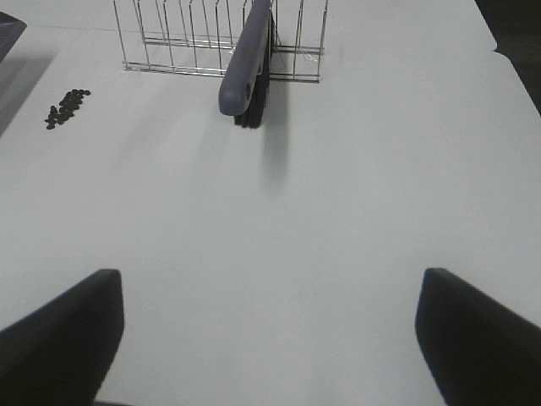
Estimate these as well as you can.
**Question:** Is the brush at (x=246, y=71) to your left, gripper-wise? (yes/no)
**Answer:** yes

**Question:** Along the line the hand is pointing, how far ahead of the fingertips does the brush at (x=246, y=71) lie?
**Answer:** 33.5cm

**Question:** How far above or below the gripper's pointing line is the brush at (x=246, y=71) in the wrist camera image?
**Answer:** 3.1cm up

